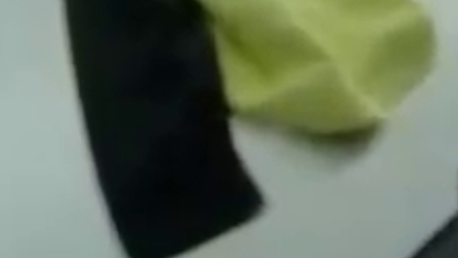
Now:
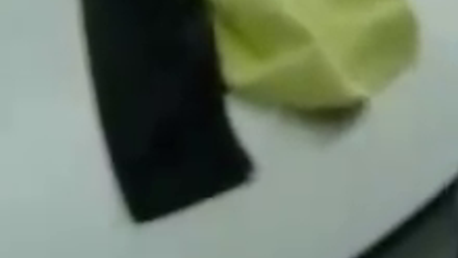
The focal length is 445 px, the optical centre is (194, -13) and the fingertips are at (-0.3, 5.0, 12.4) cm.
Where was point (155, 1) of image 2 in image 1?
[146, 9]
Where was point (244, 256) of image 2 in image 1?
out of view
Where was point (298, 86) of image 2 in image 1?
[311, 108]
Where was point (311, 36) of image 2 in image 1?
[324, 52]
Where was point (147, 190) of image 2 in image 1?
[146, 231]
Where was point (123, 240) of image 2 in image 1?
out of view
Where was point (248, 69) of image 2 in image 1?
[255, 90]
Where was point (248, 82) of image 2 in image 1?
[255, 103]
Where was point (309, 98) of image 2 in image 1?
[322, 122]
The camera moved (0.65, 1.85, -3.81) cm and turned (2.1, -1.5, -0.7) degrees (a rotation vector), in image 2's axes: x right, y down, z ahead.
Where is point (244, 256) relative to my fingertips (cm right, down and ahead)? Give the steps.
Match in image 1: out of view, so can't triangulate
Estimated depth ~ 23.5 cm
Right of the camera ~ 3.0 cm
Down from the camera ~ 16.5 cm
From the fingertips = (right, down, depth) - fingertips = (3.0, 16.5, 23.5) - (-0.3, 5.0, 12.4) = (3.3, 11.5, 11.1) cm
If I closed now, would that point be between the fingertips? no
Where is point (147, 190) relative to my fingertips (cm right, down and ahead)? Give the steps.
Match in image 1: (146, 231)
Lens distortion: too large to triangulate
Estimated depth ~ 25.8 cm
Right of the camera ~ -3.0 cm
Down from the camera ~ 12.8 cm
From the fingertips = (right, down, depth) - fingertips = (-3.0, 12.8, 25.8) - (-0.3, 5.0, 12.4) = (-2.7, 7.8, 13.4) cm
If I closed now, would that point be between the fingertips? no
